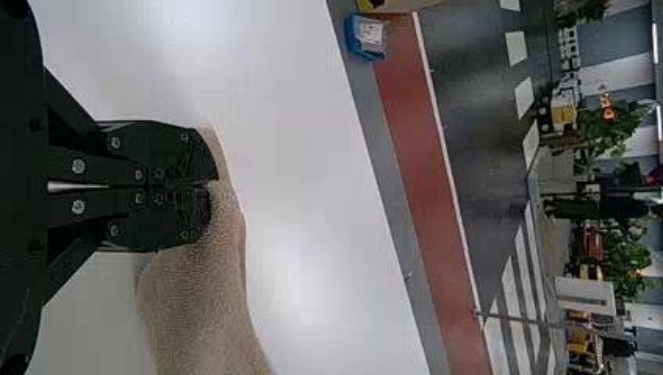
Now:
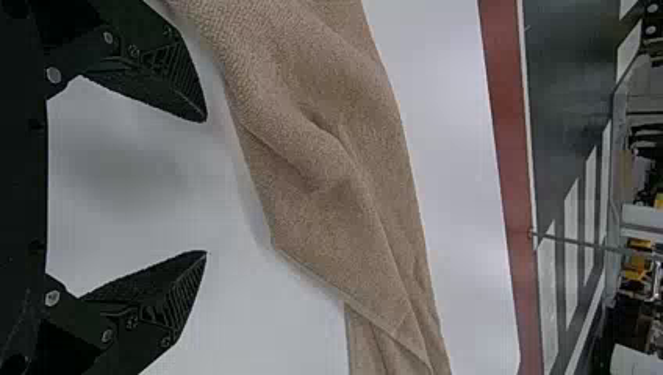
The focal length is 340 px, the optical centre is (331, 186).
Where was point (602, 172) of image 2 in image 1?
[531, 249]
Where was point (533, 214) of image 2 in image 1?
[475, 294]
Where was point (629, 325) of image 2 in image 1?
out of view
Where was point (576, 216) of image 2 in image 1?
[515, 293]
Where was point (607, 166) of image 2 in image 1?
[534, 243]
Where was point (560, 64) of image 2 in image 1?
[478, 157]
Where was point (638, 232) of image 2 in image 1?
[573, 303]
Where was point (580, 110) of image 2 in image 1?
[502, 194]
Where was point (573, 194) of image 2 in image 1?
[508, 271]
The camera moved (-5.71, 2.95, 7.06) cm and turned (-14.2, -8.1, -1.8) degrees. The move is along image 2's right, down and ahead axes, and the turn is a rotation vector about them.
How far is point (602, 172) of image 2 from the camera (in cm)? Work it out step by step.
Match in image 1: (531, 249)
Lens distortion: small
Corrected for the turn = (531, 249) rotated by (14.2, 8.1, 1.8) degrees = (597, 173)
Parallax in x = 597 - 602 = -5 px, too small to triangulate
Depth: about 520.5 cm
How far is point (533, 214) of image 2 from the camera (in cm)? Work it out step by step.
Match in image 1: (475, 294)
Lens distortion: small
Corrected for the turn = (475, 294) rotated by (14.2, 8.1, 1.8) degrees = (525, 216)
Parallax in x = 525 - 533 = -8 px, too small to triangulate
Depth: about 324.8 cm
